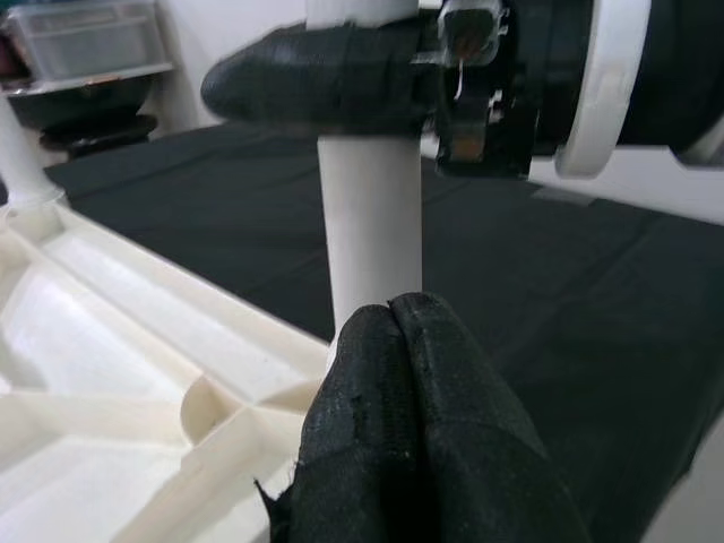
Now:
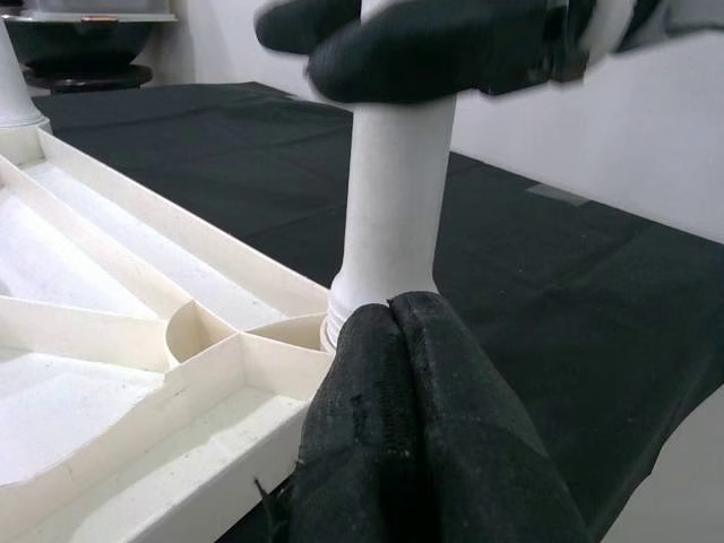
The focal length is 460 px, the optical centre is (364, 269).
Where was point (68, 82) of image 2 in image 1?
[81, 142]
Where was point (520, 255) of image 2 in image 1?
[530, 268]
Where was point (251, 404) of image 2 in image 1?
[273, 469]
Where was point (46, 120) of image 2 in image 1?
[61, 193]
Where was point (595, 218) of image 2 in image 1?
[604, 217]
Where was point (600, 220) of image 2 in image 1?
[609, 217]
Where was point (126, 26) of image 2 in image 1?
[127, 82]
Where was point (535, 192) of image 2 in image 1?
[540, 197]
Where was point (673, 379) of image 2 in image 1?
[697, 387]
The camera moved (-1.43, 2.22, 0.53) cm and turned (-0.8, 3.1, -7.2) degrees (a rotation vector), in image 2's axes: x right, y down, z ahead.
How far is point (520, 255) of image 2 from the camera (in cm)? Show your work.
Same point in image 1: (530, 268)
Lens distortion: small
With the camera's turn undone = (530, 268) rotated by (0.8, -3.1, 7.2) degrees = (502, 281)
Parallax in y = 281 - 255 = 26 px
Pixels from centre = 281 - 269 = 12 px
Depth = (focal length * move down - pixels from centre * move ahead) / parallax = (460 * 2.22 - 12 * 0.53) / 26 = (1021.2 - 6.36) / 26 = 1014.84 / 26 = 39.0 cm
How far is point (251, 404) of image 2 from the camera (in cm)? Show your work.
Same point in image 1: (273, 469)
Lens distortion: small
With the camera's turn undone = (273, 469) rotated by (0.8, -3.1, 7.2) degrees = (223, 449)
Parallax in y = 449 - 404 = 45 px
Pixels from centre = 449 - 269 = 180 px
Depth = (focal length * move down - pixels from centre * move ahead) / parallax = (460 * 2.22 - 180 * 0.53) / 45 = (1021.2 - 95.4) / 45 = 925.8 / 45 = 20.6 cm
